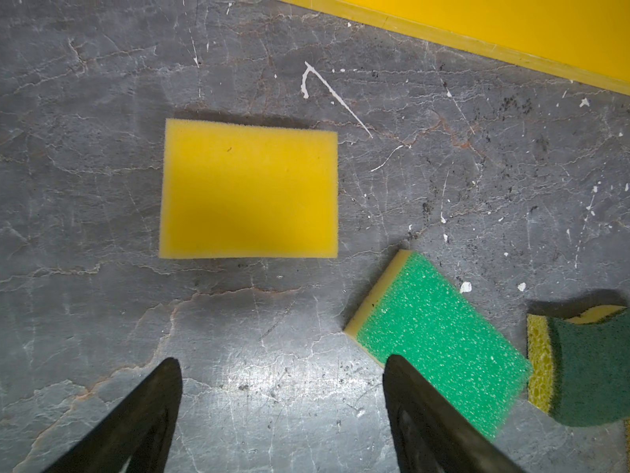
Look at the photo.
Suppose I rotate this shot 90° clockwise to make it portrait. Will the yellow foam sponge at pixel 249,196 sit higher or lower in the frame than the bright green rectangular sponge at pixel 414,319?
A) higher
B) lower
A)
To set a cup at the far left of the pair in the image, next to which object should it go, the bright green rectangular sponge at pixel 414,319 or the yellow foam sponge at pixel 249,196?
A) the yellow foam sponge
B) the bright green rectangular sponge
A)
